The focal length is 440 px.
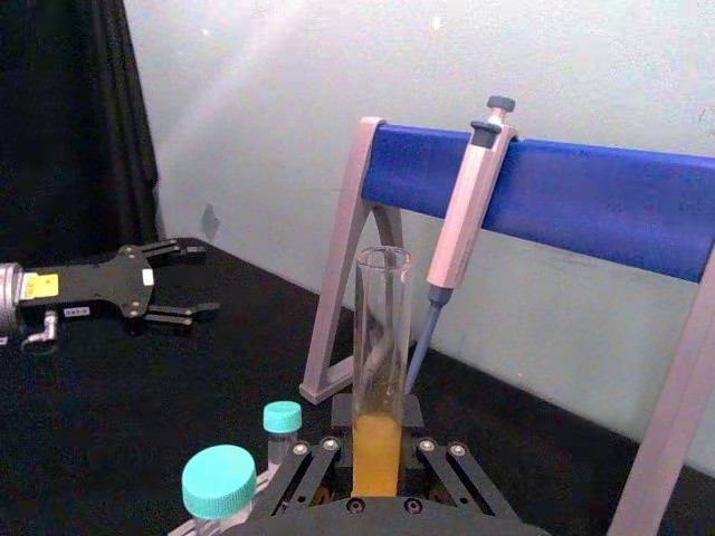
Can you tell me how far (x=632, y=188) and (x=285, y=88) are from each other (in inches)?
18.94

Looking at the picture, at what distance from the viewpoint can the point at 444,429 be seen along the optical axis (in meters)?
0.412

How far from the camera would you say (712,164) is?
234 millimetres

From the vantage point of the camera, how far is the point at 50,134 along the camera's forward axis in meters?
0.830

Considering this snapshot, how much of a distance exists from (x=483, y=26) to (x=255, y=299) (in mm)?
445

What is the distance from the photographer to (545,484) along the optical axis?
1.167ft

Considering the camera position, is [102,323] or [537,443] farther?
[102,323]

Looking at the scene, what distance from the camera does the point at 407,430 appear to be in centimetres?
14.2

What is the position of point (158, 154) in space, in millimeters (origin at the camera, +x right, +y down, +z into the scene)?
(-408, -236, 908)

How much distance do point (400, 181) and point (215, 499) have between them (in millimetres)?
269

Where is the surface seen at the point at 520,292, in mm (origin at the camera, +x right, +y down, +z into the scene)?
(170, 24, 451)

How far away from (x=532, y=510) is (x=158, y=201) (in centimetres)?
91.5

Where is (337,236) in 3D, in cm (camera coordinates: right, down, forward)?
(-1.5, -3.0, 40.5)

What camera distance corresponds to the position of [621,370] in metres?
0.403

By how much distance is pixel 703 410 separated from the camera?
9.34 inches

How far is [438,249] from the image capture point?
0.313m

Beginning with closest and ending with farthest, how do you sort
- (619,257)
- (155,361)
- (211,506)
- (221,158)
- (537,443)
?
(211,506)
(619,257)
(537,443)
(155,361)
(221,158)

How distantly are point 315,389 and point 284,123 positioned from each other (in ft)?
1.267

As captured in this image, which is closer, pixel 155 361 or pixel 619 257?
pixel 619 257

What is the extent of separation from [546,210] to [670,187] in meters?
0.069

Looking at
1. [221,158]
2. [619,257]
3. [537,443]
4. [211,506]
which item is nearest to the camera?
[211,506]

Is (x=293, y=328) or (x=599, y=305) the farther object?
(x=293, y=328)

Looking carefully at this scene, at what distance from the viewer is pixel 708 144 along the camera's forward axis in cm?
31.9
